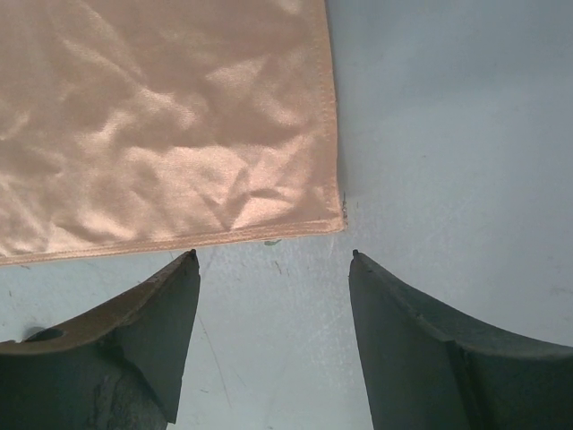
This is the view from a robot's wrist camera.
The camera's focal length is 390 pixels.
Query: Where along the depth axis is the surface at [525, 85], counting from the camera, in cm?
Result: 16.6 cm
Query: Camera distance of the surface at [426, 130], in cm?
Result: 18.1 cm
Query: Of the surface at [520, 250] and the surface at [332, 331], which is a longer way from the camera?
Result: The surface at [332, 331]
